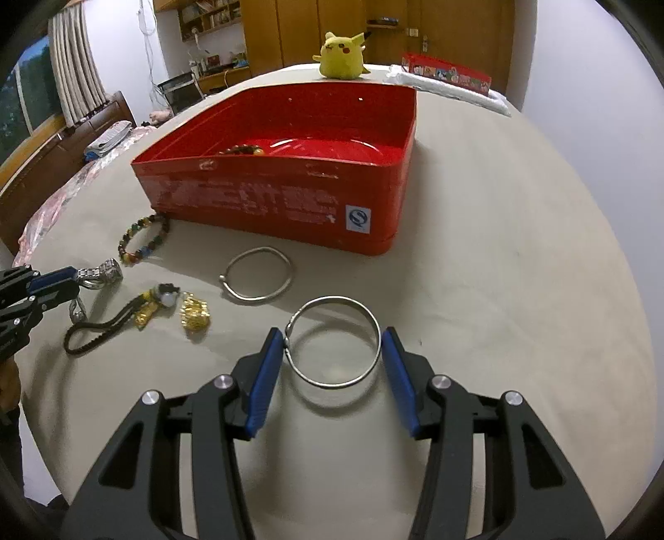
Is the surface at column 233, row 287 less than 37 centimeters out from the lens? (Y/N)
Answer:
Y.
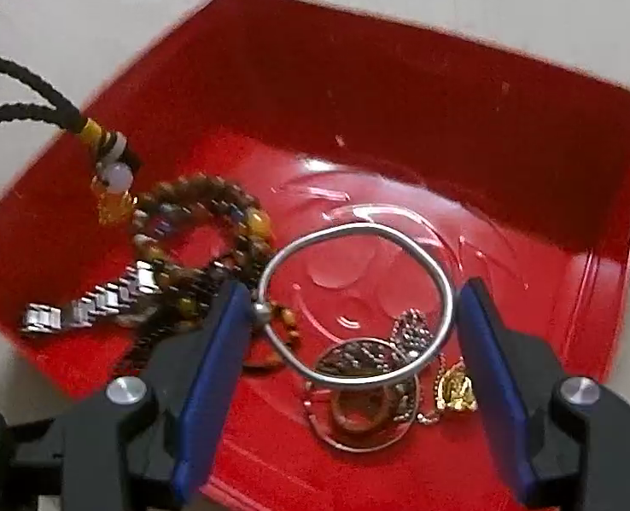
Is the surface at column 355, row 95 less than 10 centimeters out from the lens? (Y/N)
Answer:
N.
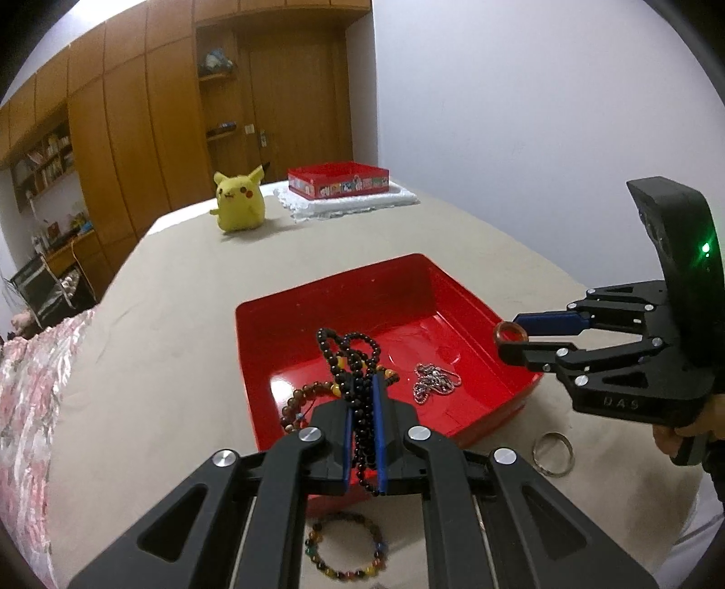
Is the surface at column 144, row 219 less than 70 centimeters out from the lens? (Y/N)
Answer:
N.
